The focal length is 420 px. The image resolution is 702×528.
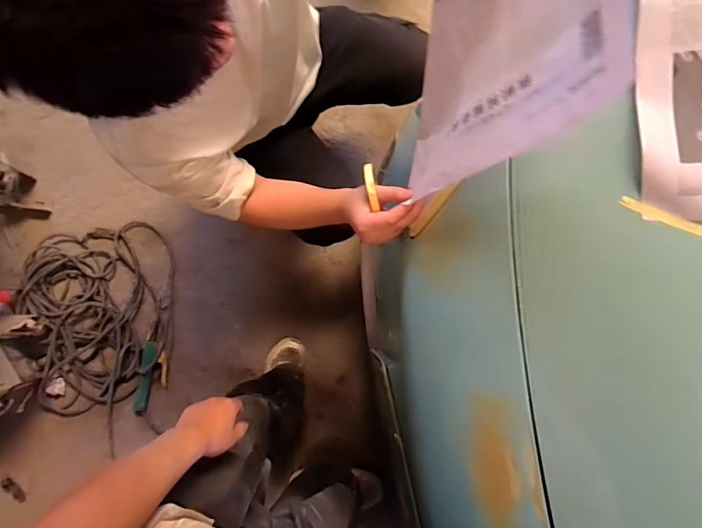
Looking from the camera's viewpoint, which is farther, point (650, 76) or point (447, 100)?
point (447, 100)

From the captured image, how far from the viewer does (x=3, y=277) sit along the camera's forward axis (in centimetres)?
117.3

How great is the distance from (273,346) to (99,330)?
569 mm

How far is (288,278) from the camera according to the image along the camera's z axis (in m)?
1.378

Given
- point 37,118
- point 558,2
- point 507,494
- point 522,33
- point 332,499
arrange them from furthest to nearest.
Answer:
1. point 37,118
2. point 332,499
3. point 507,494
4. point 522,33
5. point 558,2

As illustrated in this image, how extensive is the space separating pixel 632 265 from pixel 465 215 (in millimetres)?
185

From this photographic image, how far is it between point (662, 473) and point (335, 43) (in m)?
0.905

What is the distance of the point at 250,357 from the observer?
1.355 meters

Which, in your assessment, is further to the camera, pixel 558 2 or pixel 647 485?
pixel 647 485

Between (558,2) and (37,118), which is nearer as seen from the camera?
(558,2)

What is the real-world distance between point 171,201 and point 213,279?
0.295 meters

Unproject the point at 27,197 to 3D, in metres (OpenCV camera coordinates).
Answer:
(-1.101, -0.223, 1.281)

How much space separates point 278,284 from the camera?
4.513 ft

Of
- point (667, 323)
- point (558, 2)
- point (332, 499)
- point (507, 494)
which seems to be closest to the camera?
point (558, 2)

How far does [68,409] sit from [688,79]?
65.14 inches

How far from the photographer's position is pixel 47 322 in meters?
1.222

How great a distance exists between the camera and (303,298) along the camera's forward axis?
1396mm

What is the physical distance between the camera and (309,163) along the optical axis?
3.470ft

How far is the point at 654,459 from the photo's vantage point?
489 millimetres

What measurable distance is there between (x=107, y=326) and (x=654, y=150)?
1.424 meters

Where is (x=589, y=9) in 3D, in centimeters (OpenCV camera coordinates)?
(19.8, -21.6, 36.2)

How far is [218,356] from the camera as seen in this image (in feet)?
4.410

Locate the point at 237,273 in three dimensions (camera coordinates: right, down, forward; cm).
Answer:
(-38.7, 2.9, 136.0)
